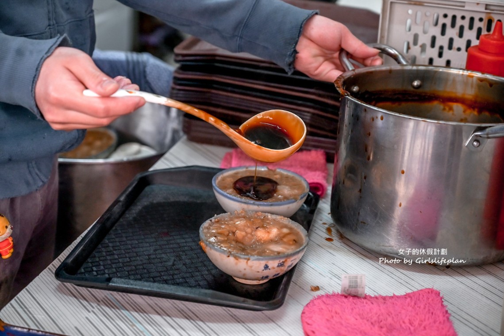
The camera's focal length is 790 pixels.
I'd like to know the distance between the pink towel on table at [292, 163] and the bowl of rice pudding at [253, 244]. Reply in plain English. Roughly 0.313 m in a straight line.
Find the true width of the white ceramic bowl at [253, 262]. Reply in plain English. 0.103 m wide.
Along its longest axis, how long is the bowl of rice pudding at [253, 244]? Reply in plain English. It comes to about 0.117 m.
